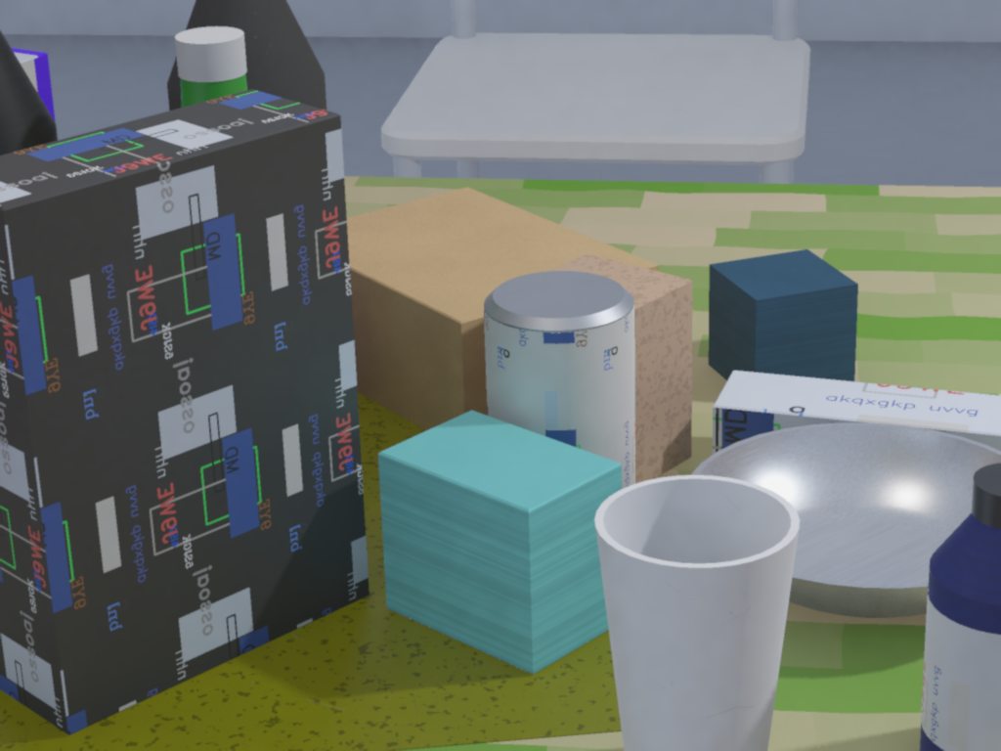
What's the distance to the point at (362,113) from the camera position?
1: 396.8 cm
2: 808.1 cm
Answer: 1: 396.8 cm
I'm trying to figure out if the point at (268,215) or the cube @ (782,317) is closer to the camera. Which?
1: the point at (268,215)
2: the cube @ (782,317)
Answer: 1: the point at (268,215)
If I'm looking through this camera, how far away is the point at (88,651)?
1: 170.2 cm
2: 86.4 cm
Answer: 2: 86.4 cm
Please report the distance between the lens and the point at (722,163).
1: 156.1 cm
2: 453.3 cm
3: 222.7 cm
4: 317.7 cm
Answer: 3: 222.7 cm
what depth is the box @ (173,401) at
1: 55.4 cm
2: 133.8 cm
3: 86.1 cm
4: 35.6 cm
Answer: 3: 86.1 cm
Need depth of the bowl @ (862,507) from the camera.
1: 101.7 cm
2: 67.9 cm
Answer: 1: 101.7 cm
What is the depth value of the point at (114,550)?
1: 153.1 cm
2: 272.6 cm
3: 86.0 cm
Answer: 3: 86.0 cm
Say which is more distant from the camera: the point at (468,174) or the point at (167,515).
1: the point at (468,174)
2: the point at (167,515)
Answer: 1: the point at (468,174)
